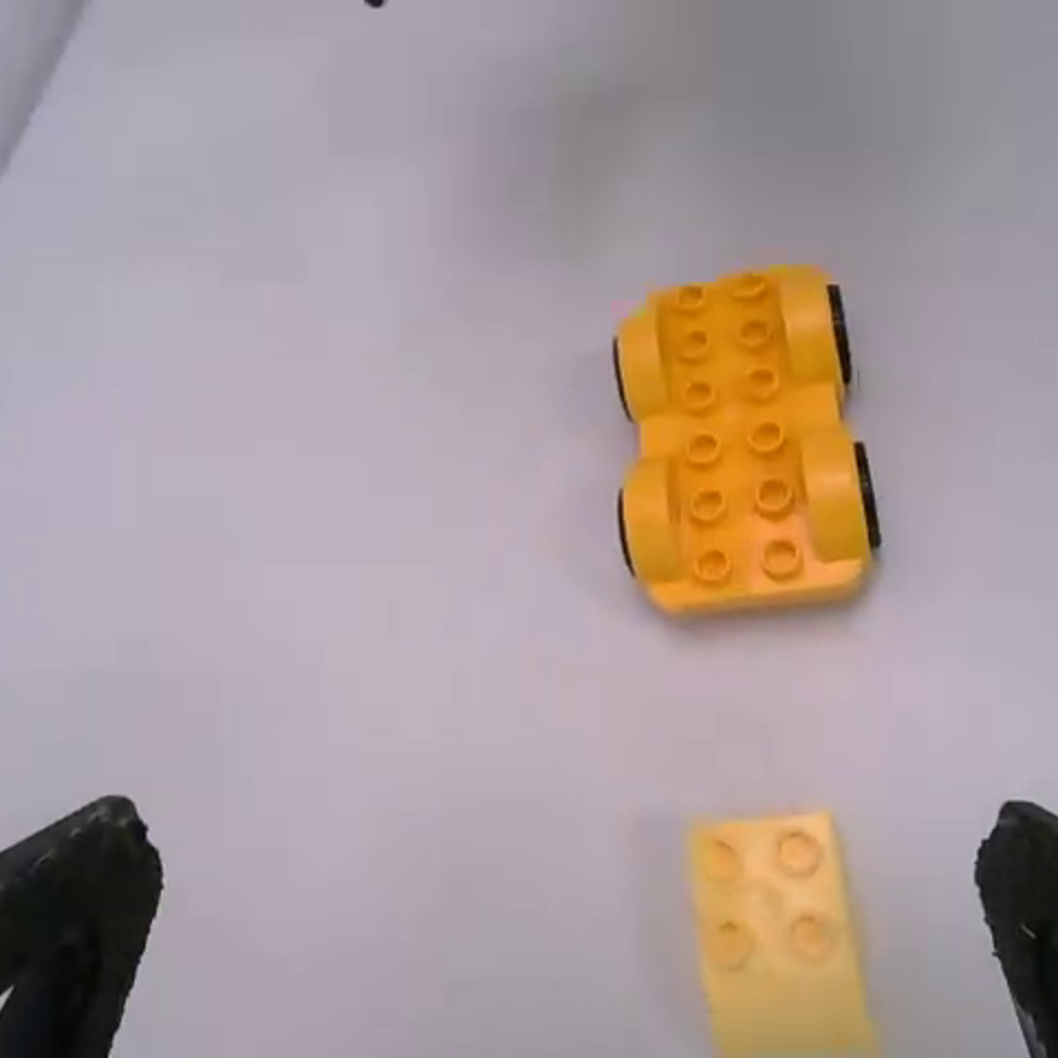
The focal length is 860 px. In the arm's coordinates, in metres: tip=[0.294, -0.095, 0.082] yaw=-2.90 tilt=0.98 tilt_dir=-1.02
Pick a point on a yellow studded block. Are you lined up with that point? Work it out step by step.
Yellow studded block: pixel (783, 979)
Where the gripper would land, going straight down: (765, 899)
Gap right in the picture ≈ 0.002 m
Gap up in the picture ≈ -0.015 m
Picture right, in the arm's axes = (cos(yaw), sin(yaw)) = (cos(-2.90), sin(-2.90)) = (-0.971, -0.239)
Picture up, in the arm's axes = (-sin(yaw), cos(yaw)) = (0.239, -0.971)
Move = gap right · picture right + gap up · picture up = 0.002 · (-0.971, -0.239) + (-0.015) · (0.239, -0.971) = (-0.006, 0.014) m
Goal = tip + move = (0.294, -0.095) + (-0.006, 0.014) = (0.288, -0.081) m
Distance to move = √((-0.006)² + 0.014²) = 0.015 m
Lined up (within 0.02 m)? 0.015 < 0.02, so yes
